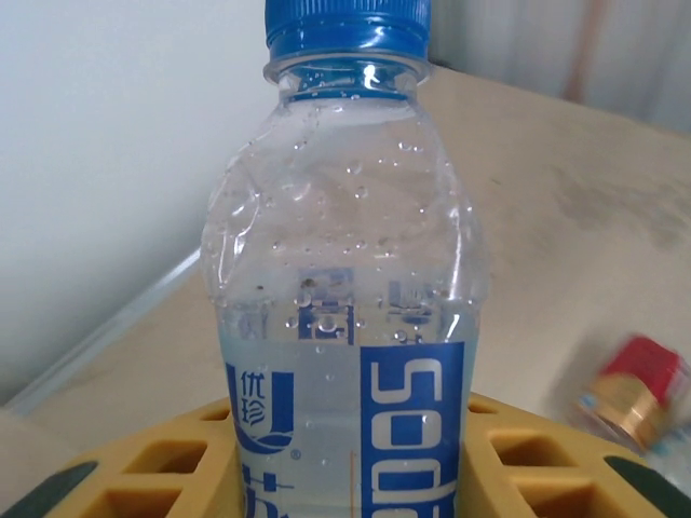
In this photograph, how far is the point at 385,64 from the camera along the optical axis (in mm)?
77

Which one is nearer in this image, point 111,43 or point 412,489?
point 412,489

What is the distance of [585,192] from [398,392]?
0.595 m

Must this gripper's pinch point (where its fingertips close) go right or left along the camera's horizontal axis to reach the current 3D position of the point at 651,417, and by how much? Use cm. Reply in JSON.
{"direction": "right", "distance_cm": 25.2}

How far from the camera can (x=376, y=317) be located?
0.066 m

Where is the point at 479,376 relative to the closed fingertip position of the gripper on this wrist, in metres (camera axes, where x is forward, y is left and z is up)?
(0.343, -0.144, -0.091)

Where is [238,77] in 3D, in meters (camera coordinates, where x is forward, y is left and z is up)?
(0.615, 0.151, 0.263)

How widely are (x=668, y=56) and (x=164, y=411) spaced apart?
831 millimetres

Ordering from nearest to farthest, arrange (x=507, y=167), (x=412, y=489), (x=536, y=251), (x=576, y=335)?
(x=412, y=489)
(x=576, y=335)
(x=536, y=251)
(x=507, y=167)

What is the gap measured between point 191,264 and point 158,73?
0.260 m

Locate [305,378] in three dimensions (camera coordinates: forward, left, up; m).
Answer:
(0.065, 0.006, -0.019)

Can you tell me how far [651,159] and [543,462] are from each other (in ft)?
2.158

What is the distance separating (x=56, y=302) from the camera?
23.03 inches

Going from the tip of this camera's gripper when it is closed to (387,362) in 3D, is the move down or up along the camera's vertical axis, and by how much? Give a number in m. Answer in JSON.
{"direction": "up", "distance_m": 0.018}

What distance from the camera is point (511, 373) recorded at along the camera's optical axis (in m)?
0.433

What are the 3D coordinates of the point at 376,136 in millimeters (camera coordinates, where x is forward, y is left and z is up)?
(76, -6, 22)

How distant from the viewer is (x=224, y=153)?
661 millimetres

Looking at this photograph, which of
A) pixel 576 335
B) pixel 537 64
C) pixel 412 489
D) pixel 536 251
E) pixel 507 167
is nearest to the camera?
pixel 412 489

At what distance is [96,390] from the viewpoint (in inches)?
20.28

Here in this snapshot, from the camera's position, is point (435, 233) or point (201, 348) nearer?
point (435, 233)

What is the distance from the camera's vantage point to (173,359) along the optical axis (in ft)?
1.710

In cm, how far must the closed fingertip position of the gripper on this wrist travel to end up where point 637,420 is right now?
35.5

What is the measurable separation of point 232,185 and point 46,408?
1.934 ft

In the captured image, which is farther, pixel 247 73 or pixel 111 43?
pixel 247 73

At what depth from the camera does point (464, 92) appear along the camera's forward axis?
744 millimetres

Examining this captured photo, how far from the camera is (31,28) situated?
1.398ft
